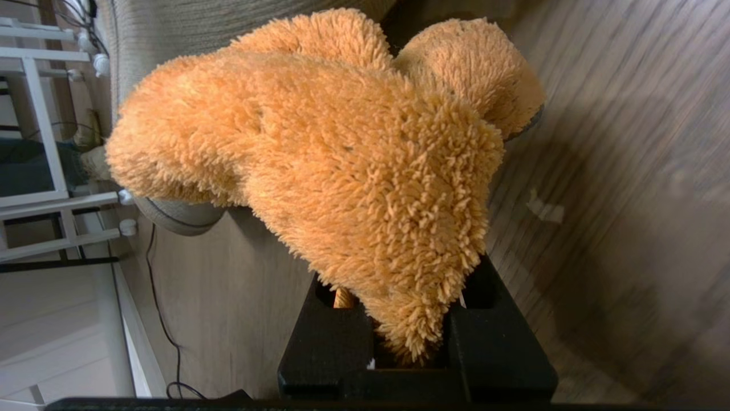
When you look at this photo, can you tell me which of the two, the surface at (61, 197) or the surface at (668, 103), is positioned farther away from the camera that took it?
The surface at (61, 197).
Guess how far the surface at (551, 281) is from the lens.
158 mm.
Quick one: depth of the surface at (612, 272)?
137 mm.
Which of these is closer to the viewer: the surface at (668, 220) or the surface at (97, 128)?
The surface at (668, 220).
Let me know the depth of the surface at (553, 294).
157 mm.
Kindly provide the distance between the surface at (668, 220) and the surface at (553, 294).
53 mm.
